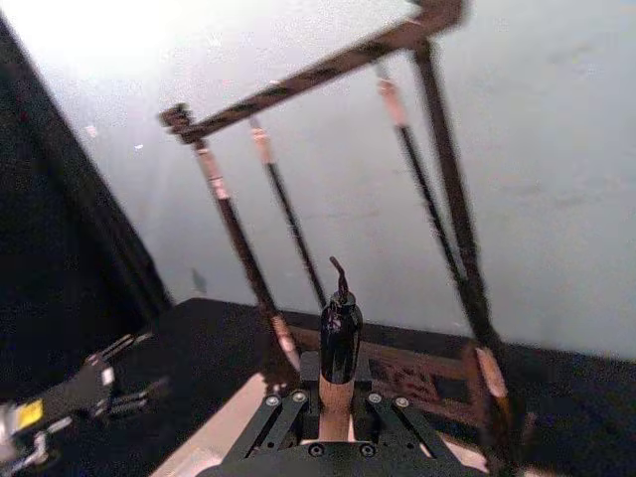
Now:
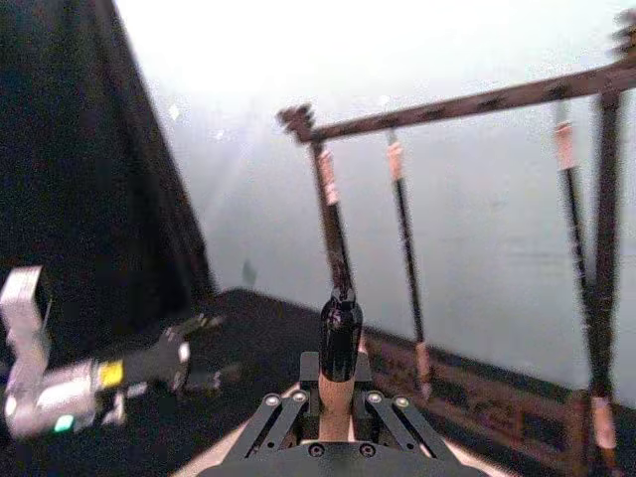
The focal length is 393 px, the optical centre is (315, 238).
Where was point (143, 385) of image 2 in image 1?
[67, 419]
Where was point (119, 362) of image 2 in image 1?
[39, 400]
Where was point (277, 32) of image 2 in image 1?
[165, 31]
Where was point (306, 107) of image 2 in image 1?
[180, 106]
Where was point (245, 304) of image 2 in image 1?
[198, 313]
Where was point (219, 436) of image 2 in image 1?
[166, 453]
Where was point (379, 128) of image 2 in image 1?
[243, 115]
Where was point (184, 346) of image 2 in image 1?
[108, 370]
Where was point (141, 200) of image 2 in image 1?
[75, 225]
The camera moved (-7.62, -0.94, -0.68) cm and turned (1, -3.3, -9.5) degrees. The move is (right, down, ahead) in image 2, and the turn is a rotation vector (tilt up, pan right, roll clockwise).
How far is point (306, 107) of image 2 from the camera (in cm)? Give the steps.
Match in image 1: (180, 106)
Lens distortion: small
Without the rotation = (180, 106) rotated by (-1, 3.3, 9.5) degrees = (228, 98)
Disparity in x = 228 - 306 = -78 px
Pixels from centre = 228 - 315 = -87 px
Depth = (focal length * move right - pixels from centre * move ahead) / disparity = (393 * (-7.62) - (-87) * (-0.68)) / (-78) = (-2994.66 - 59.16) / (-78) = -3053.82 / (-78) = 39.2 cm
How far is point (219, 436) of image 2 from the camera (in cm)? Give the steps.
Match in image 1: (166, 453)
Lens distortion: small
Without the rotation = (166, 453) rotated by (-1, 3.3, 9.5) degrees = (157, 432)
Disparity in x = 157 - 219 = -62 px
Pixels from centre = 157 - 315 = -158 px
Depth = (focal length * move right - pixels from centre * move ahead) / disparity = (393 * (-7.62) - (-158) * (-0.68)) / (-62) = (-2994.66 - 107.44) / (-62) = -3102.1 / (-62) = 50.0 cm
